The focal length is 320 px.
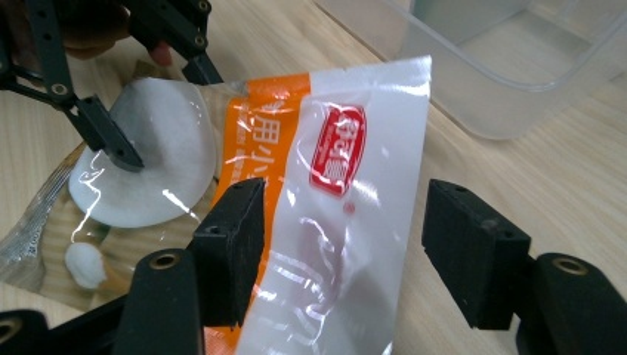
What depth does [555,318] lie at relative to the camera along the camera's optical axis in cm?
5.3

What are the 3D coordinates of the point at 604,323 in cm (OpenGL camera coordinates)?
(4.5, -2.2, -5.0)

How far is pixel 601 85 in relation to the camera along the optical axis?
0.198 meters

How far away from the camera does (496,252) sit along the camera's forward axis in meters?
0.067

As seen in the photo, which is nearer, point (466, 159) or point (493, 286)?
point (493, 286)

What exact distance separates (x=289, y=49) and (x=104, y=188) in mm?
163

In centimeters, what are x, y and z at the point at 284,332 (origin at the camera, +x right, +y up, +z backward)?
(-1.2, -6.6, -13.7)

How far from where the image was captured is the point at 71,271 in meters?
0.163

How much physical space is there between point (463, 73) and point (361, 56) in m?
0.091

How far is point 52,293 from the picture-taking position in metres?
0.164

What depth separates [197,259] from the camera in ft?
0.222

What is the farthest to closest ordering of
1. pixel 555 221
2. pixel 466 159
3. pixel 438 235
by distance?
1. pixel 466 159
2. pixel 555 221
3. pixel 438 235

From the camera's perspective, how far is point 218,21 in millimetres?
283

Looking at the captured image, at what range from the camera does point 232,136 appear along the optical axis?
0.528 feet

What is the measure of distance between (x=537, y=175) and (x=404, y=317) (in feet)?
0.357

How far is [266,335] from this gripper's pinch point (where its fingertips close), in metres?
0.070

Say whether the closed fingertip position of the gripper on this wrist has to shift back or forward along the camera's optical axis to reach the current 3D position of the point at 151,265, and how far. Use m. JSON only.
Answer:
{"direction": "back", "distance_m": 0.049}

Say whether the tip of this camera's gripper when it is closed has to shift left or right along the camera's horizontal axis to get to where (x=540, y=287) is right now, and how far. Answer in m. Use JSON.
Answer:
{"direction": "right", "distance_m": 0.035}

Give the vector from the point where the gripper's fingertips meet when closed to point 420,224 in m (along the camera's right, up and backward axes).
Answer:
(0.047, -0.015, -0.055)

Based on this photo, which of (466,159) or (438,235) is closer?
(438,235)

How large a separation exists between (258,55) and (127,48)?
0.120 meters

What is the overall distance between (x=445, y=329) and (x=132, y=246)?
0.156 metres

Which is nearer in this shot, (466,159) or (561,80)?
(561,80)

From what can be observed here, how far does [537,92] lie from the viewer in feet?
0.463

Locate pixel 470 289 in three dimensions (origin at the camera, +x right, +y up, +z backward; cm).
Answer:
(3.7, -2.6, -7.5)

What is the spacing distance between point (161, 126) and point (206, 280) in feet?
0.415

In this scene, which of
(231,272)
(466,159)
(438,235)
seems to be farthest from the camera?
(466,159)
